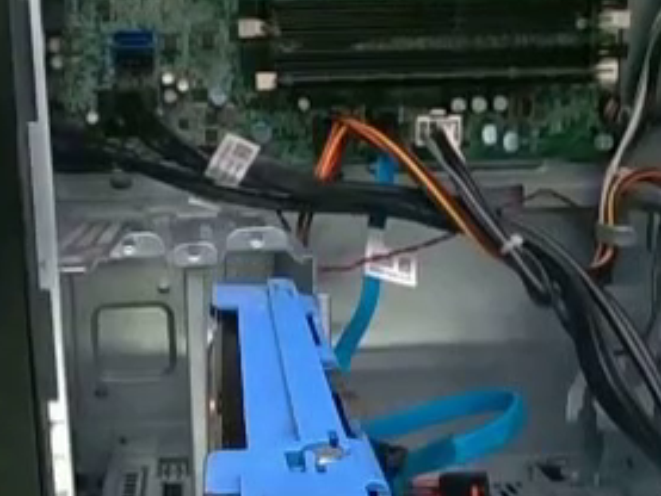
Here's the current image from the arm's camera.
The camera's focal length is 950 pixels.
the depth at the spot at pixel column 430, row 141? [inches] 15.2
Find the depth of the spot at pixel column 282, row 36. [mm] 392
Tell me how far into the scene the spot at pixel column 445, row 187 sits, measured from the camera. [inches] 14.8
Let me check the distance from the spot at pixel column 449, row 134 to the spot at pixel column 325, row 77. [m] 0.055
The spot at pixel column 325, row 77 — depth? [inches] 15.5
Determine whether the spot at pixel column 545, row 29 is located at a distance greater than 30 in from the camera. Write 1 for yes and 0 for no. 0
